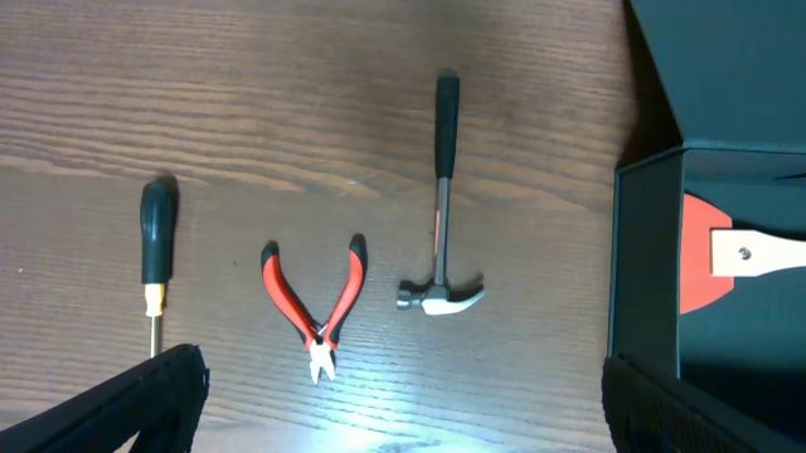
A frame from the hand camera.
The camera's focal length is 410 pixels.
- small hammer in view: YES
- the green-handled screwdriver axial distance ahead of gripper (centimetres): 19
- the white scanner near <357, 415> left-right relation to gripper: Not visible
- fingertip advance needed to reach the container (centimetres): 16
